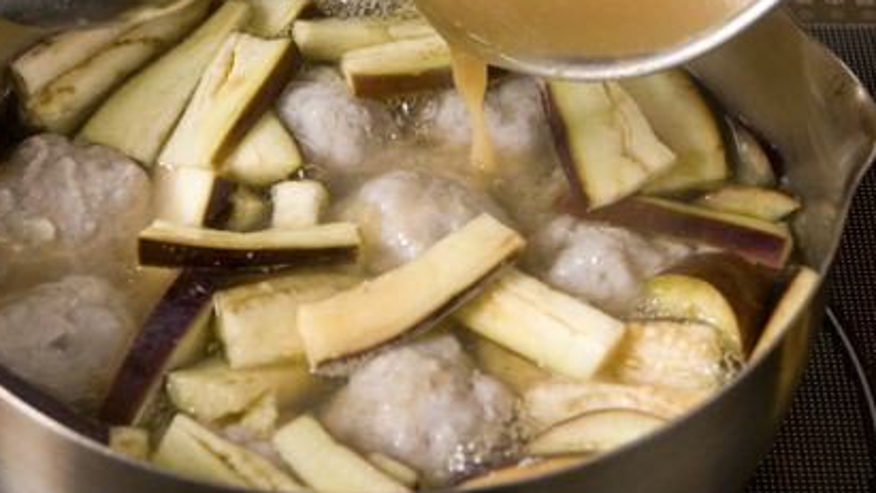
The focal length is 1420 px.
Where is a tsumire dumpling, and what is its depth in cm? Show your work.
Location: (425, 408)
Opposite edges: (335, 398), (512, 421)
Apparent span = √((512 − 335)² + (421 − 398)²) = 178 px
Actual span ≈ 3.9 cm
Depth = focal length × actual span ÷ apparent span = 1420 × 3.9 ÷ 178 = 31.1 cm
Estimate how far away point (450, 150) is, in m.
0.38
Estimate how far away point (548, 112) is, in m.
0.38
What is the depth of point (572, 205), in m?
0.36
